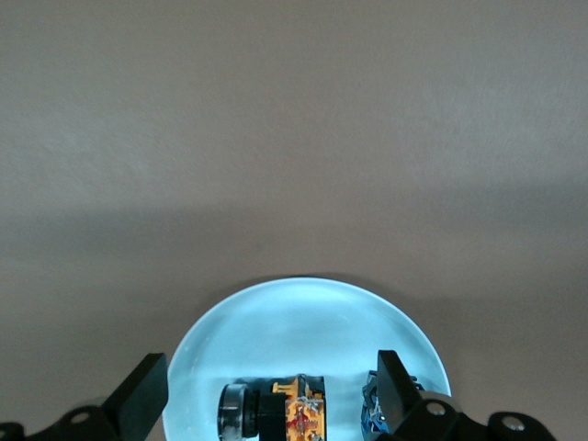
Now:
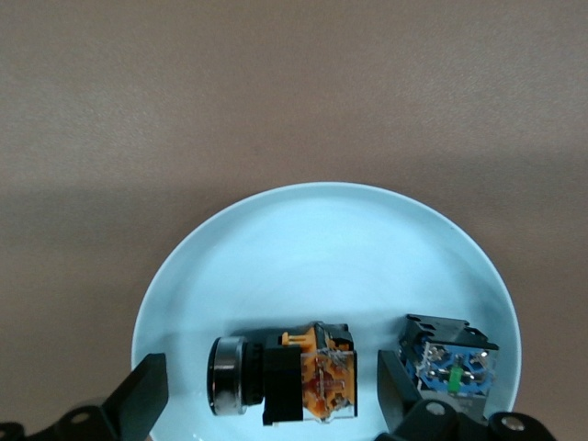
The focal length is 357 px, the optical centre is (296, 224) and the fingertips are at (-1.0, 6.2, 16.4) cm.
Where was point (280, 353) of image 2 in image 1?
[271, 399]
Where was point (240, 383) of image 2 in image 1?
[241, 420]
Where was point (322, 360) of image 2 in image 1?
[300, 406]
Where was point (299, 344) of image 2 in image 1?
[285, 392]
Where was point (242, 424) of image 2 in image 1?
out of view
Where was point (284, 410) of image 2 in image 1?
out of view
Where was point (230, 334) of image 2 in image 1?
[235, 381]
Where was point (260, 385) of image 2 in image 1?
[255, 422]
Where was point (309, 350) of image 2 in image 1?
[291, 397]
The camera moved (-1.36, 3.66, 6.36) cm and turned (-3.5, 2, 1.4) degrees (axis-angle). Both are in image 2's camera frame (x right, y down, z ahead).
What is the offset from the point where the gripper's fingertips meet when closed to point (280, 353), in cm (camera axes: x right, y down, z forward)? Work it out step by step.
Match in image 1: (271, 399)
Lens distortion: small
With the camera's turn undone = (271, 399) rotated by (3.5, -2, -1.4) degrees = (263, 374)
Parallax in y = 374 - 353 = 21 px
Pixels from centre = 374 - 224 = 150 px
Depth = (focal length · move down - pixels from centre · move ahead) / parallax = (357 · 3.66 - 150 · 6.36) / 21 = (1306.62 - 954) / 21 = 352.62 / 21 = 16.8 cm
Right of the camera = (x - centre x) · depth / focal length = (280 - 296) · 16.8 / 357 = -0.8 cm
Down from the camera = (y - centre y) · depth / focal length = (353 - 224) · 16.8 / 357 = 6.1 cm
From the fingertips = (right, down, depth) - fingertips = (-0.8, 6.1, 16.8) - (-1.0, 6.2, 16.4) = (0.2, -0.1, 0.4) cm
Would the fingertips close on that exact spot? maybe
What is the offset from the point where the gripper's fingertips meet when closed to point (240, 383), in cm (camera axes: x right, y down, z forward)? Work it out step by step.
Match in image 1: (241, 420)
Lens distortion: small, but there's too little parallax to triangulate reliably
Depth by eye ≈ 15.6 cm
Right of the camera = (x - centre x) · depth / focal length = (240 - 296) · 15.6 / 357 = -2.4 cm
Down from the camera = (y - centre y) · depth / focal length = (383 - 224) · 15.6 / 357 = 6.9 cm
From the fingertips = (right, down, depth) - fingertips = (-2.4, 6.9, 15.6) - (-1.0, 6.2, 16.4) = (-1.4, 0.7, -0.8) cm
Would the fingertips close on that exact spot? yes
